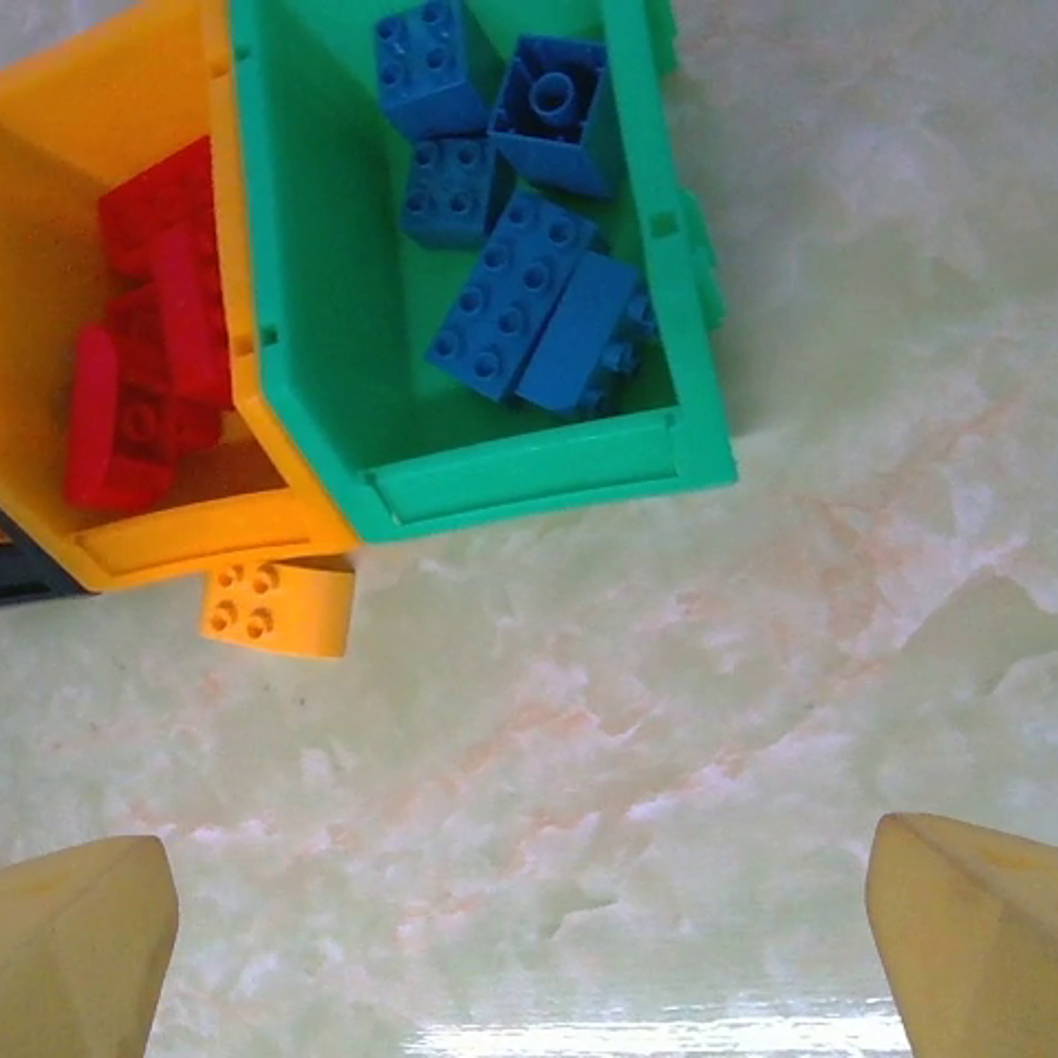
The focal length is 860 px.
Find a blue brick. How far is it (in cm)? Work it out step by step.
Position in the image: (492, 329)
Opposite edges: (464, 383), (566, 210)
Span in the image = √((566 − 464)² + (383 − 210)²) = 201 px
Actual span ≈ 6.2 cm
Distance from the camera = focal length × actual span / span in the image = 860 × 6.2 / 201 = 26.5 cm
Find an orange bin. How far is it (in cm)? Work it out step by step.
Position in the image: (82, 115)
Opposite edges: (50, 51), (177, 573)
Span in the image = √((177 − 50)² + (573 − 51)²) = 537 px
Actual span ≈ 18.1 cm
Distance from the camera = focal length × actual span / span in the image = 860 × 18.1 / 537 = 29.0 cm
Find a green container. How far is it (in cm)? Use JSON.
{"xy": [380, 402], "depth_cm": 28.3}
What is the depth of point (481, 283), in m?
0.279
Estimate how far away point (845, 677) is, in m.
0.253
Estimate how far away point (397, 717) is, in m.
0.308
